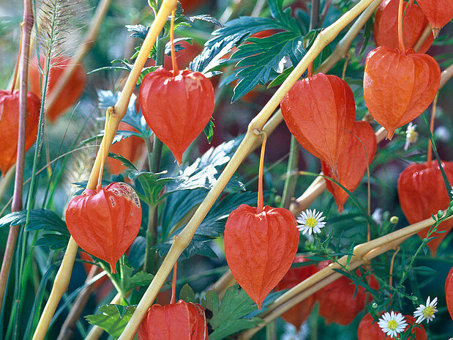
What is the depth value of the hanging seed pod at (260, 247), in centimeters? 54.1
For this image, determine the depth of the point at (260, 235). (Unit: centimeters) 54.1
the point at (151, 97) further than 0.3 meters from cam Yes
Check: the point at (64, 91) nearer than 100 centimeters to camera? Yes
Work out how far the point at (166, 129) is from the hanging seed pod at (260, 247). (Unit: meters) 0.078
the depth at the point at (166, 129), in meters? 0.532
